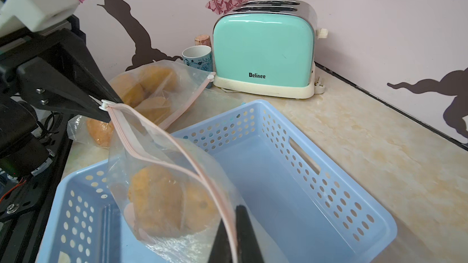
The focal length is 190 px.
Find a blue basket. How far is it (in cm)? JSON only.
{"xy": [330, 226], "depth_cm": 26.5}
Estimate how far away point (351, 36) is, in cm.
52.8
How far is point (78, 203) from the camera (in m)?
0.27
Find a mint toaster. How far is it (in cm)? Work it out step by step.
Location: (266, 35)
Opposite edges: (213, 40), (314, 51)
Apparent size = sqrt((314 - 213)^2 + (51 - 40)^2) = 102 px
True size: about 24.0 cm
Distance from the camera = focal length * true size / apparent size = 190 * 24.0 / 102 = 44.7 cm
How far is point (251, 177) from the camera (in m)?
0.33
